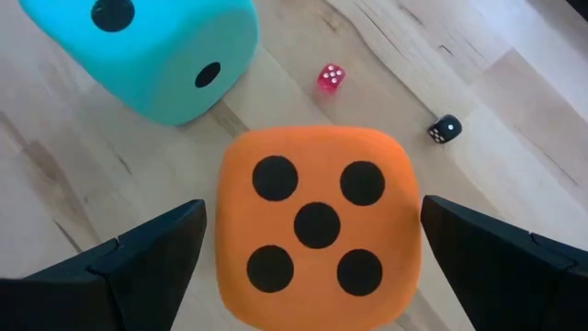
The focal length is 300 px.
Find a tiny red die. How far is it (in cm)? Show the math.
Position in the image: (331, 77)
Edge pixels: (322, 90), (338, 66)
Span in pixels = √((338 − 322)² + (90 − 66)²) = 29 px
Physical span ≈ 1.8 cm
Distance = focal length × physical span ÷ span in pixels = 300 × 1.8 ÷ 29 = 18.6 cm
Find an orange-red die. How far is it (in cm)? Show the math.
Position in the image: (316, 225)
Edge pixels: (216, 228), (419, 228)
Span in pixels = 419 − 216 = 203 px
Physical span ≈ 7.6 cm
Distance = focal length × physical span ÷ span in pixels = 300 × 7.6 ÷ 203 = 11.2 cm
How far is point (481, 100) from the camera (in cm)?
19.9
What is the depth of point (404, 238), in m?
0.110
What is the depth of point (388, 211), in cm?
11.1
